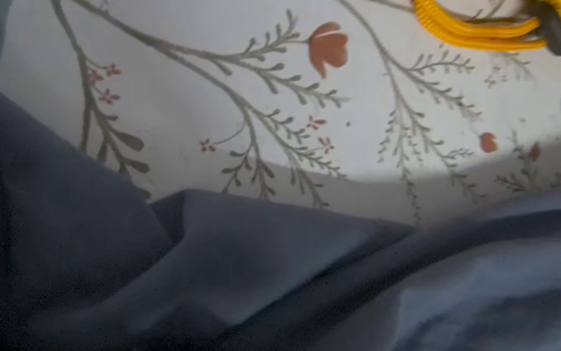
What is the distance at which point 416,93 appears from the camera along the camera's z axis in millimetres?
148

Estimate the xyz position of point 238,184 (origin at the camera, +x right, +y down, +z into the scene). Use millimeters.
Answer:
(-13, 2, 128)

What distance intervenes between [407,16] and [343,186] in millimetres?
57

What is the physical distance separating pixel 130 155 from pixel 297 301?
0.215 ft

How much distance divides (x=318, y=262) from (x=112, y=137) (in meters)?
0.070

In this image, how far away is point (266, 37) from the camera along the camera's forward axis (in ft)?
0.408

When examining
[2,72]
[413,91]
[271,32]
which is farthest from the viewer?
[413,91]

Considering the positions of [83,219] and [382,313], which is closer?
[83,219]

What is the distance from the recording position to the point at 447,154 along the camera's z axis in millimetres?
156

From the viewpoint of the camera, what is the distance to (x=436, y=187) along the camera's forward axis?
157 millimetres

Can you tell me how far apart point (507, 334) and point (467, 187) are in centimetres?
5.2

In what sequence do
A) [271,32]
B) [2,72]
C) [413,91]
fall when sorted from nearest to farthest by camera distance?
[2,72] → [271,32] → [413,91]

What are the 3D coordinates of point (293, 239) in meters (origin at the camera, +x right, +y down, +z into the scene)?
(0.003, 0.018, 0.132)

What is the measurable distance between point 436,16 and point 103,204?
11.8cm

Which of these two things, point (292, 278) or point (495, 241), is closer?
point (292, 278)

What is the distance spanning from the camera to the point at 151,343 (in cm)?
11.8

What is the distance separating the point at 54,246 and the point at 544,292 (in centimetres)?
17.5

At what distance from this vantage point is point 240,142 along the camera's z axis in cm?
12.6

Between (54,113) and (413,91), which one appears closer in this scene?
(54,113)

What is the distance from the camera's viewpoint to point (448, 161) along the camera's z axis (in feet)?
0.515

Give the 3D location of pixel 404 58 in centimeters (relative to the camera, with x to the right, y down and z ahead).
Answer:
(4.1, -3.7, 14.4)

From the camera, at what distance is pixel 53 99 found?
0.104 metres

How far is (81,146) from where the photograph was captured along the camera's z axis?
10.9cm
